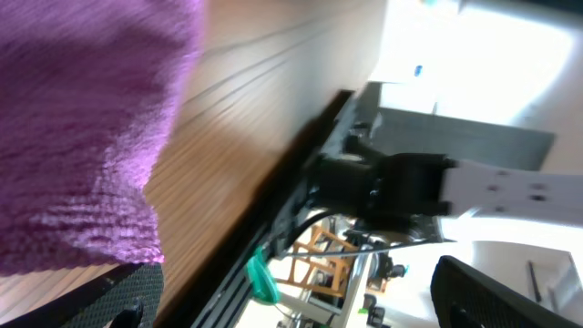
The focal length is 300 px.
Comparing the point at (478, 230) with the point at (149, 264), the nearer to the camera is the point at (149, 264).
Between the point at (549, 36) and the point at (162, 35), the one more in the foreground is the point at (162, 35).
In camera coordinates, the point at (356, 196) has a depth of 31.7 cm.
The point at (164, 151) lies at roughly 17.3 cm from the camera.
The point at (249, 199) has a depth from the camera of 28.1 cm.
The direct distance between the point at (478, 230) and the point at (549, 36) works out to 374.7 cm.
